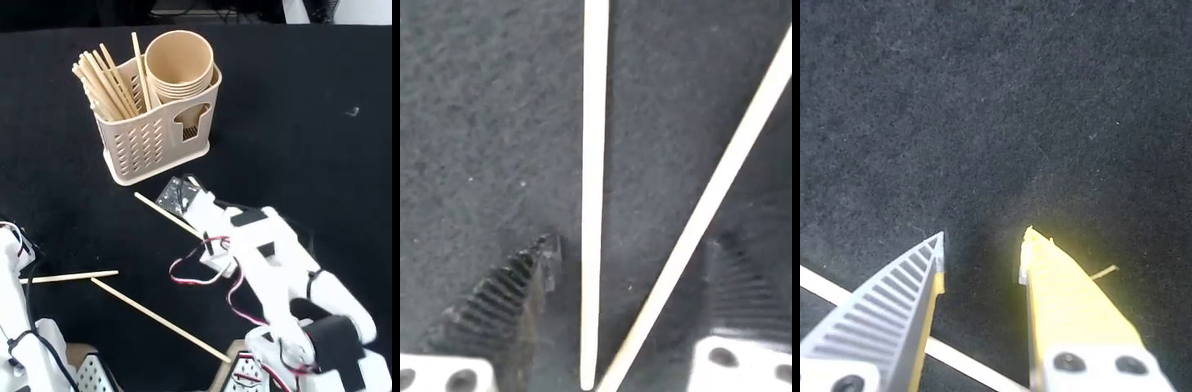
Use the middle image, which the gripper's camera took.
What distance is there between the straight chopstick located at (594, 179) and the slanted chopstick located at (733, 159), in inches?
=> 1.7 inches
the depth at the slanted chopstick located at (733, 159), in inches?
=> 4.4 inches
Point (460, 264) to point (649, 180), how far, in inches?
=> 2.6 inches
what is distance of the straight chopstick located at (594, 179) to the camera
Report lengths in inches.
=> 4.4 inches
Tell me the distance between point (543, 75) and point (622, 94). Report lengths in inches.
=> 0.9 inches
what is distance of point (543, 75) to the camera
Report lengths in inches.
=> 3.9 inches
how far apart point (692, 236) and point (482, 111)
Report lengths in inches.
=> 3.0 inches
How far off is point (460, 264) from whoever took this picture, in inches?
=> 4.7 inches
